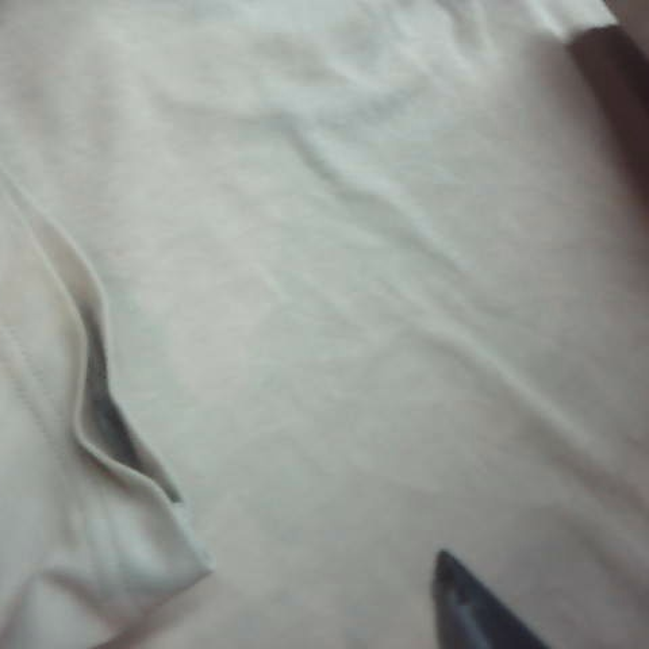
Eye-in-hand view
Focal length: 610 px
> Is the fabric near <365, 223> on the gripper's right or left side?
Right, judging by the image.
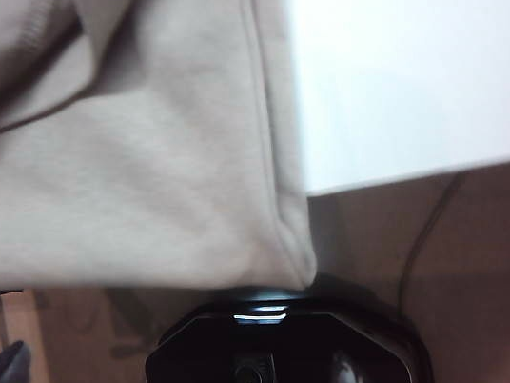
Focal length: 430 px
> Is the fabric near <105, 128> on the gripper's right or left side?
Left, judging by the image.
